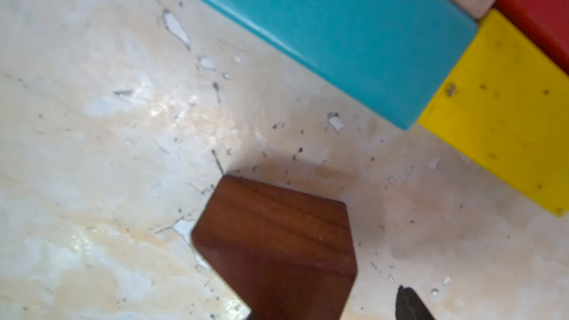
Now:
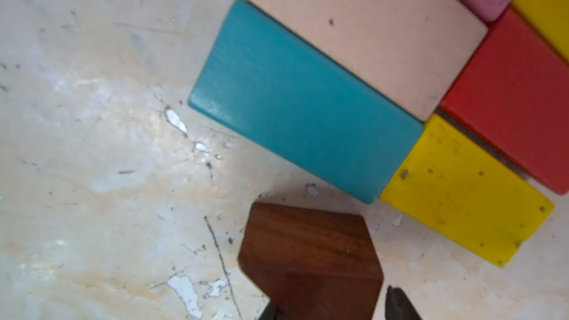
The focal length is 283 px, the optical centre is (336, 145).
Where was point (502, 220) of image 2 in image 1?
[567, 156]
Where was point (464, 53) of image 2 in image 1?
out of view
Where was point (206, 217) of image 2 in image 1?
[214, 150]
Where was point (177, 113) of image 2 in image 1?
[177, 18]
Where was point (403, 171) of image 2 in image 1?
[449, 86]
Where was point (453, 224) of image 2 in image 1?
[506, 159]
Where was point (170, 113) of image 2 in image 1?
[170, 19]
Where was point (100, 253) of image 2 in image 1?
[99, 189]
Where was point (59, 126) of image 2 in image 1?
[44, 33]
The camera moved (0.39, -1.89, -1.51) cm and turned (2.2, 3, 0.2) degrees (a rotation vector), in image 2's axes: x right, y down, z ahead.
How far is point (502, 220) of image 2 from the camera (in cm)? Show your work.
In image 1: (567, 156)
Lens distortion: small
Corrected for the turn = (567, 156) rotated by (-2.2, -3, -0.2) degrees = (544, 165)
Disparity in y = 165 - 220 = -55 px
Pixels from centre = 165 - 145 = 20 px
Depth = (focal length * move down - pixels from centre * move ahead) / disparity = (283 * (-1.89) - 20 * (-1.51)) / (-55) = (-534.87 - (-30.2)) / (-55) = -504.67 / (-55) = 9.2 cm
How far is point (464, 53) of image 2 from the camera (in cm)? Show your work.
In image 1: out of view, so can't triangulate
Estimated depth: about 8.0 cm
